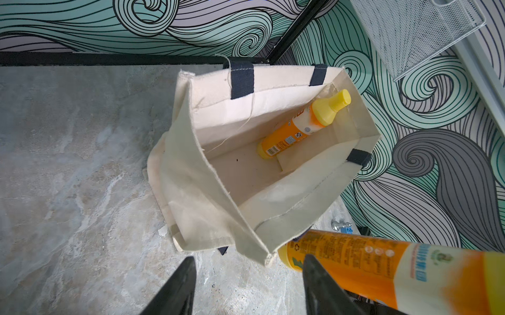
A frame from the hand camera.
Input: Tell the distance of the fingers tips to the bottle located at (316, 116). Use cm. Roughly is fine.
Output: around 30 cm
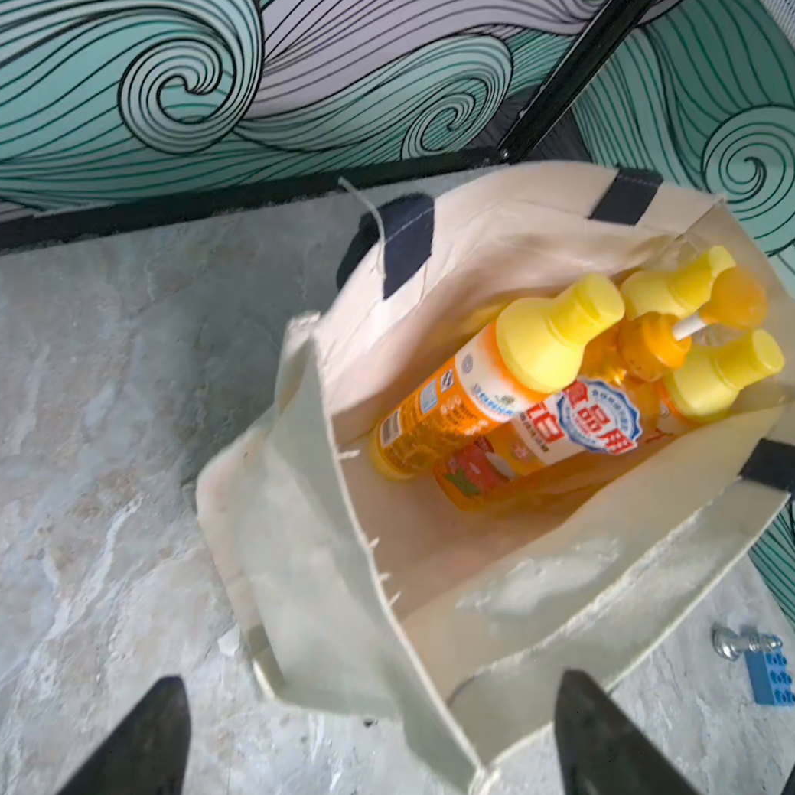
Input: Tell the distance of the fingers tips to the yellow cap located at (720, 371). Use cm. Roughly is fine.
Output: around 33 cm
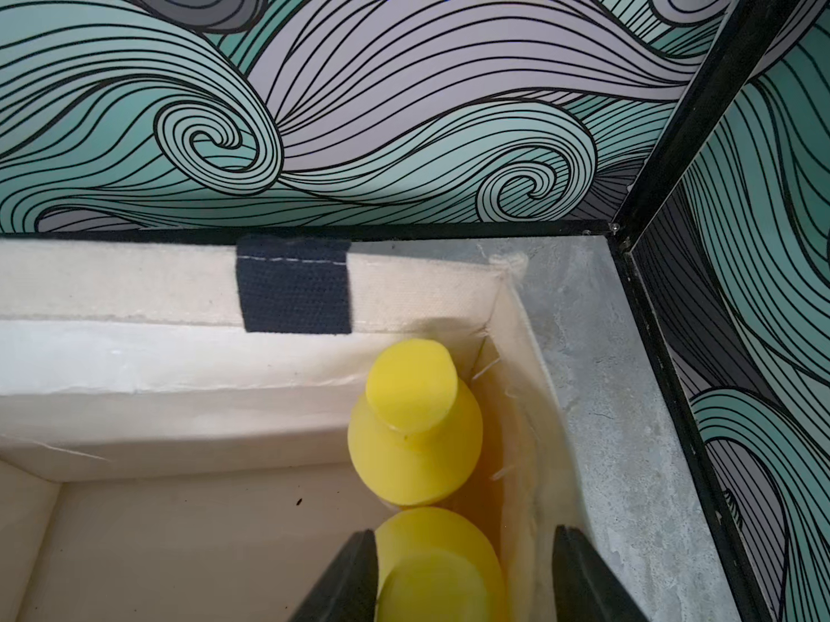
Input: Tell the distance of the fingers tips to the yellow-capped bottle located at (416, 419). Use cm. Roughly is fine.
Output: around 4 cm
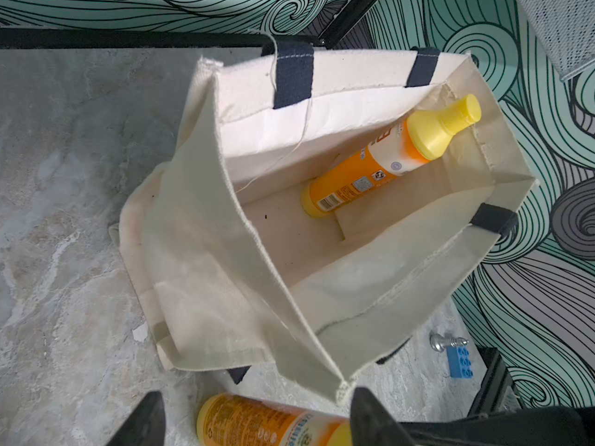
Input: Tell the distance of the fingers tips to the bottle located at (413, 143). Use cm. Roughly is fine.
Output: around 32 cm
